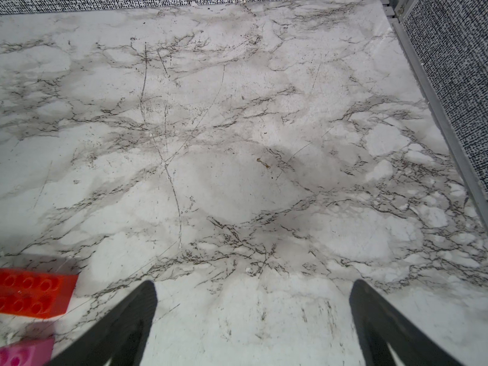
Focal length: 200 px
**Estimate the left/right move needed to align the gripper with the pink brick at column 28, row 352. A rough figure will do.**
Should be 7 inches to the left.

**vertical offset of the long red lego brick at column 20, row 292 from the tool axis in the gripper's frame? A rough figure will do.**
Move 3 inches down.

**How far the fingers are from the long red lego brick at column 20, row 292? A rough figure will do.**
About 9 inches.

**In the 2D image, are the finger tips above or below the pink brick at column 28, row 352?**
The finger tips appear above the pink brick at column 28, row 352 in the 2D image.

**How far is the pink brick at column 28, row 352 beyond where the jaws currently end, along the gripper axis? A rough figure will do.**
I'd say 1 inch.

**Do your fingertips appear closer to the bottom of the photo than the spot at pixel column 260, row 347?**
No.

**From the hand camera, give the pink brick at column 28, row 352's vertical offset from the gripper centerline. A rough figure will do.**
Around 4 inches down, I think.

